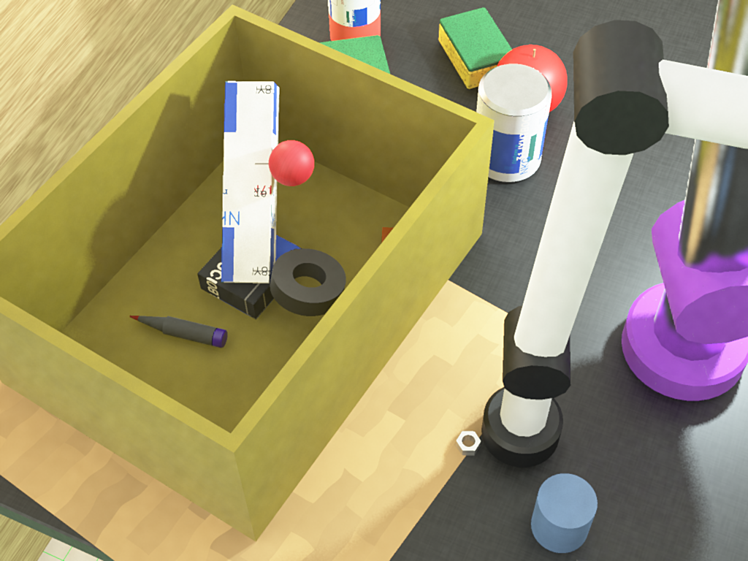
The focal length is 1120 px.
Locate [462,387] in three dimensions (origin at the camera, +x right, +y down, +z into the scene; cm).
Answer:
(8.4, 10.1, 106.4)

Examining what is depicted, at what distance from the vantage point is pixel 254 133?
1.065 metres

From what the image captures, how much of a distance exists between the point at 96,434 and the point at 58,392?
0.056m

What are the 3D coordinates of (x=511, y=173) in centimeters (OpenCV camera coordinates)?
(14.6, -11.4, 119.4)

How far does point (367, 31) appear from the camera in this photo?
1.309m

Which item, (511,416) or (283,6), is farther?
(283,6)

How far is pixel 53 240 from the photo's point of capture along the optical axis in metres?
1.023

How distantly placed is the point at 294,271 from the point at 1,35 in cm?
55.8

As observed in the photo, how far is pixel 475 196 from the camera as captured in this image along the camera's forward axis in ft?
3.572

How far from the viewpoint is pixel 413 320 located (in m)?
1.095

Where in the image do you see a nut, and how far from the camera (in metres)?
[469,437], 1.027 metres

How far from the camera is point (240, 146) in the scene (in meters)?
1.066

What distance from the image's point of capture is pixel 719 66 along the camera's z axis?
76.2 centimetres

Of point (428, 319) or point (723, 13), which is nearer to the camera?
point (723, 13)

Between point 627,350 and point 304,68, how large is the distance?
41.9 centimetres

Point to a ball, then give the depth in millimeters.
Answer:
[291,163], 1034 millimeters

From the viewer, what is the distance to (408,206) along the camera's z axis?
3.897ft

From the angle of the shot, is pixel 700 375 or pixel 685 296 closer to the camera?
pixel 685 296

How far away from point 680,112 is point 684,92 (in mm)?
12
